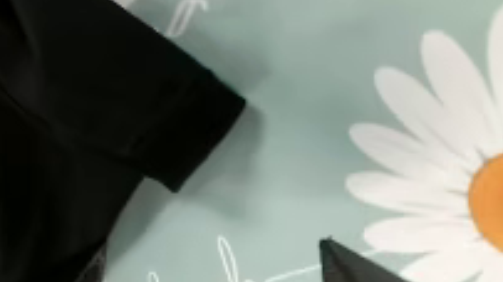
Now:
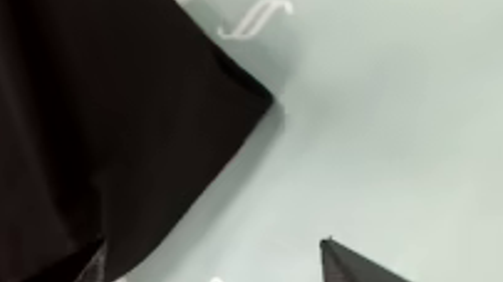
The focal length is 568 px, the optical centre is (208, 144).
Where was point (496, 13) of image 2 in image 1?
[288, 36]
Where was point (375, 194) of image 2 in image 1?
[246, 185]
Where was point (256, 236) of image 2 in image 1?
[176, 231]
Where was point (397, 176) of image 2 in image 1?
[257, 169]
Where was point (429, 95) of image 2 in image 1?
[263, 102]
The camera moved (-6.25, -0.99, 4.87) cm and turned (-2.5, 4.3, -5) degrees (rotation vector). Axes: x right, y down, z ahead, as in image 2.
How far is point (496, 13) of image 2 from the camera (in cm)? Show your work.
In image 1: (288, 36)
Lens distortion: small
Corrected for the turn = (288, 36) rotated by (2.5, -4.3, 5) degrees = (256, 17)
Shift in x = 256 - 496 = -240 px
Pixels from centre = 256 - 208 = 48 px
Depth = (focal length * move right - pixels from centre * move ahead) / shift = (568 * (-6.25) - 48 * 4.87) / (-240) = (-3550 - 233.76) / (-240) = -3783.76 / (-240) = 15.8 cm
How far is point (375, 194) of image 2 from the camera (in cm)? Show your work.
In image 1: (246, 185)
Lens distortion: small
Corrected for the turn = (246, 185) rotated by (2.5, -4.3, 5) degrees = (201, 161)
Shift in x = 201 - 375 = -174 px
Pixels from centre = 201 - 208 = -7 px
Depth = (focal length * move right - pixels from centre * move ahead) / shift = (568 * (-6.25) - (-7) * 4.87) / (-174) = (-3550 - (-34.09)) / (-174) = -3515.91 / (-174) = 20.2 cm
